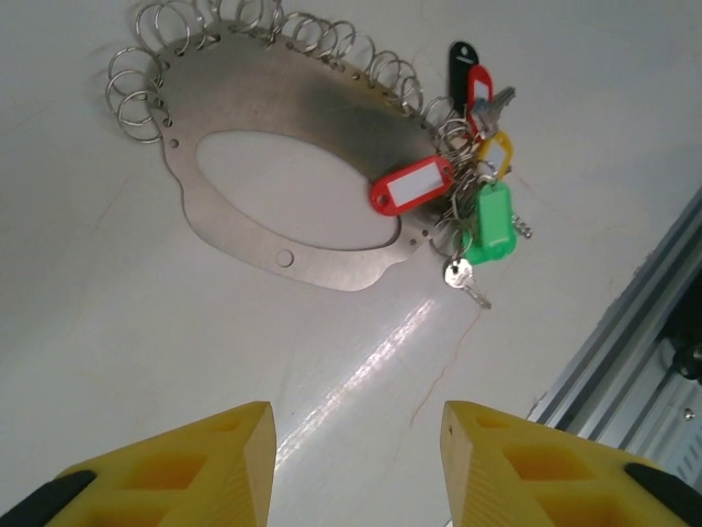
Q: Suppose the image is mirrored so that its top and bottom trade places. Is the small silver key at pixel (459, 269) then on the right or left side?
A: right
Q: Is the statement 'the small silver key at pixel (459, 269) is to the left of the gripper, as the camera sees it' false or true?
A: false
